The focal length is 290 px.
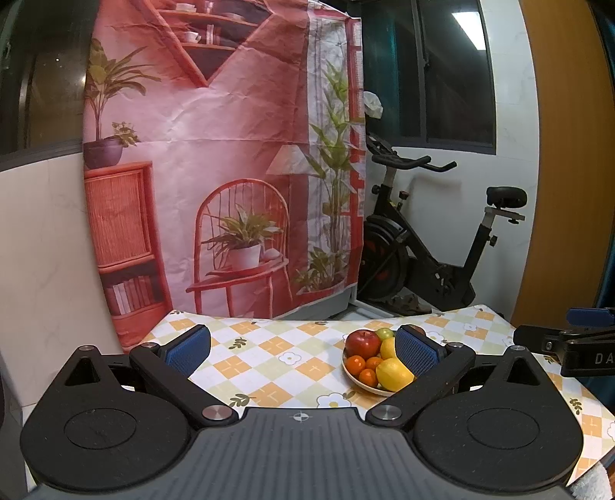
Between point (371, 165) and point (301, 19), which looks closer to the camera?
point (301, 19)

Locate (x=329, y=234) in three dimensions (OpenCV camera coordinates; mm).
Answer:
(130, -120, 1350)

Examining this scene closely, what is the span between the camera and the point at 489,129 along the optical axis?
48.09 inches

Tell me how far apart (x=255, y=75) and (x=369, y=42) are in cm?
150.1

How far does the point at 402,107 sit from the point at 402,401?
6.682 feet

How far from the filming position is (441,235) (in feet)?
5.057

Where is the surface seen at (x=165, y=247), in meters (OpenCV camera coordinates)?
(-0.427, -0.040, 0.834)

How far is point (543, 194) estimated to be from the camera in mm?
668

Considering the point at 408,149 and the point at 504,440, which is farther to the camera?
the point at 408,149

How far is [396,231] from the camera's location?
145.5 centimetres

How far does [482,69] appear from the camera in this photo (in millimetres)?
1117

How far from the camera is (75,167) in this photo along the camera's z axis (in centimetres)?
76.4

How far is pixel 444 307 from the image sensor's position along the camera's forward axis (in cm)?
135.5

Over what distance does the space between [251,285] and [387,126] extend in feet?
4.795

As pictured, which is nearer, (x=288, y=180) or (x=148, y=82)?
(x=148, y=82)

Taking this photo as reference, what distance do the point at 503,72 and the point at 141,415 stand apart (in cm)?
178.9

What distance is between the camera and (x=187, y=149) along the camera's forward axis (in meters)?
0.804
